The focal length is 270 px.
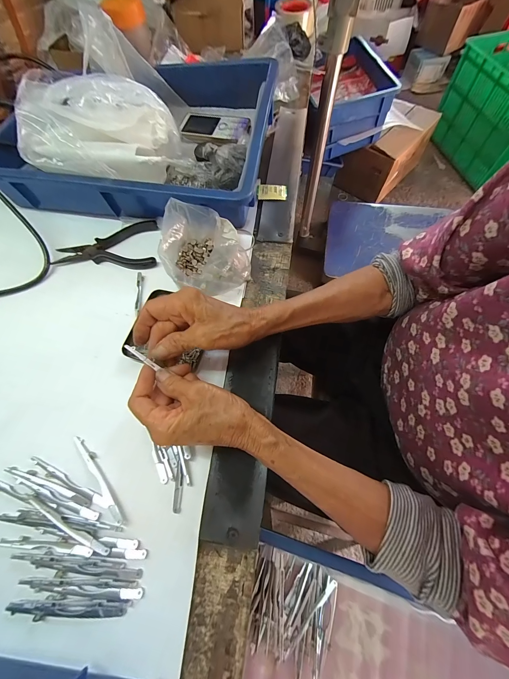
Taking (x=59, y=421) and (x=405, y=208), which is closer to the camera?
(x=59, y=421)

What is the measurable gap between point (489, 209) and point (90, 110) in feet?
1.550

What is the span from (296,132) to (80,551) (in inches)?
26.63

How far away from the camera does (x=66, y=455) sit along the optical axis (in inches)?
11.19

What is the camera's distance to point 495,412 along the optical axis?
205mm

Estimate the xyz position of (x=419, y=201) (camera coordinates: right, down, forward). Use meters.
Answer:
(0.835, -0.710, 1.371)

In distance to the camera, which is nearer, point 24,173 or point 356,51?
point 24,173

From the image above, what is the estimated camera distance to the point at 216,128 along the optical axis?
1.492ft

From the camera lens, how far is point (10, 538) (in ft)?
0.836

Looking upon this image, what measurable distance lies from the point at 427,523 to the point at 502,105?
1712 millimetres

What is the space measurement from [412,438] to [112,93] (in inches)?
21.76

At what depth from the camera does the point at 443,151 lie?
140.7 cm

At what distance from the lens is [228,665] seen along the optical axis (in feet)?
0.717

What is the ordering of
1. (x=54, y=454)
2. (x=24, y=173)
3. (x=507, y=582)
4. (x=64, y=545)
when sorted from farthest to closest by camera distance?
1. (x=24, y=173)
2. (x=54, y=454)
3. (x=64, y=545)
4. (x=507, y=582)

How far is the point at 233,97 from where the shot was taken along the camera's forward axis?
1.560 feet

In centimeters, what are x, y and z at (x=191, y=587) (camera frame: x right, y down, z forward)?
(-5.4, 21.0, 23.6)

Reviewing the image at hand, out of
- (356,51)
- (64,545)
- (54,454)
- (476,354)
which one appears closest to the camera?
(476,354)

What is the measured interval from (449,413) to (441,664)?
342 millimetres

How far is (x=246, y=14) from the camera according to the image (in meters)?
0.754

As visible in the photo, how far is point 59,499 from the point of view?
265mm

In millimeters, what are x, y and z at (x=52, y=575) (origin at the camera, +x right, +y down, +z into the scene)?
(-179, 207, 241)

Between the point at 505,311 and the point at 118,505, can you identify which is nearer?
the point at 505,311

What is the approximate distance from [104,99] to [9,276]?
0.282 metres
